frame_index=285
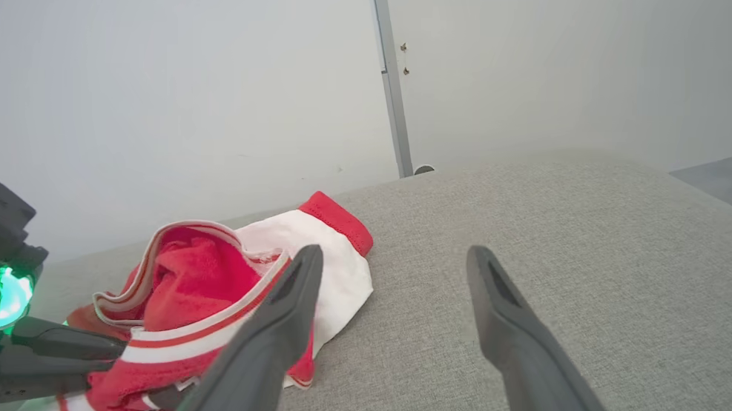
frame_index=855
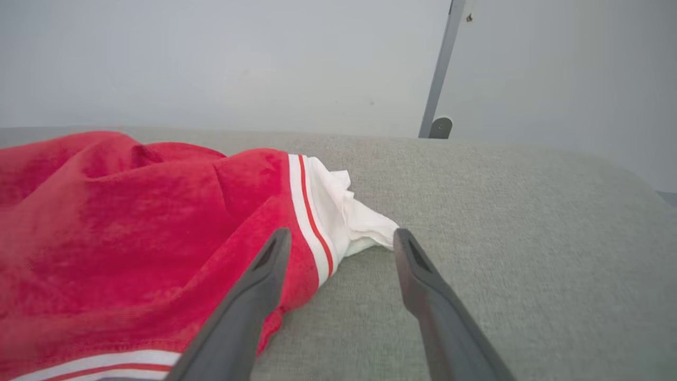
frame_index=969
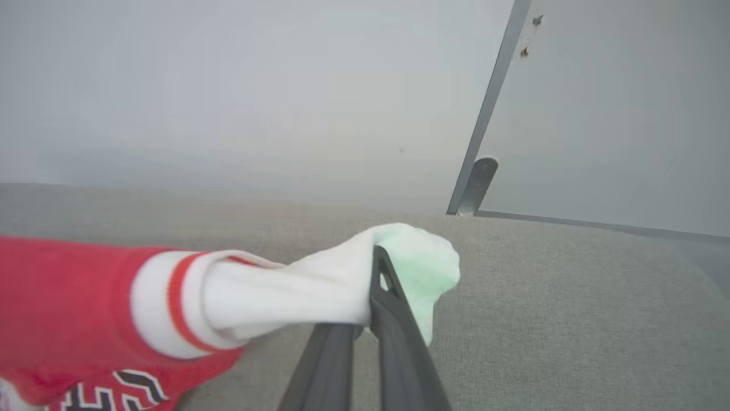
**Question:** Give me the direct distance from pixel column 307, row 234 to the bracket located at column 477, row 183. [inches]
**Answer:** Approx. 15.0 inches

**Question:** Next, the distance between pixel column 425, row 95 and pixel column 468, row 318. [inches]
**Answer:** Approx. 10.5 inches

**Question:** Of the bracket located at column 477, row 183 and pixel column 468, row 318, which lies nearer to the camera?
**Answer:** Pixel column 468, row 318

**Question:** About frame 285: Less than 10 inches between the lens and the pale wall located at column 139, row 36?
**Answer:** No

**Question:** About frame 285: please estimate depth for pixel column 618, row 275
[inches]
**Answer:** Approx. 9.6 inches

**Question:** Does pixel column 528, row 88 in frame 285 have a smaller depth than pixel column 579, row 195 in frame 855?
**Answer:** No

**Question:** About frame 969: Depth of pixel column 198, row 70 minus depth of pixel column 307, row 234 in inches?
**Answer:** Approx. 2.6 inches

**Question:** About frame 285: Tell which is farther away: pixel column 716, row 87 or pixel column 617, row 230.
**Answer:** Pixel column 716, row 87

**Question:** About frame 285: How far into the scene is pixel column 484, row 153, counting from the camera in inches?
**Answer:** Approx. 28.0 inches

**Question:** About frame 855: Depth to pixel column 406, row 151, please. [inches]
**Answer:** Approx. 12.1 inches

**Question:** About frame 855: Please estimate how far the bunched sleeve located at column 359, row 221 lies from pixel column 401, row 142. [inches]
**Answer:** Approx. 6.6 inches

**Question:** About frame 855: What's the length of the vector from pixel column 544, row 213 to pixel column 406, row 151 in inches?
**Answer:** Approx. 5.7 inches

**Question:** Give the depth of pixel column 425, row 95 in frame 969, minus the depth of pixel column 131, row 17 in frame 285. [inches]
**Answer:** -5.0 inches

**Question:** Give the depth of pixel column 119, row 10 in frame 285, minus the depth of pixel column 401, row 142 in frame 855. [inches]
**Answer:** 6.4 inches

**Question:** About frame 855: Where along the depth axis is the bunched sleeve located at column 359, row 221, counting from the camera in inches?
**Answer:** Approx. 7.5 inches

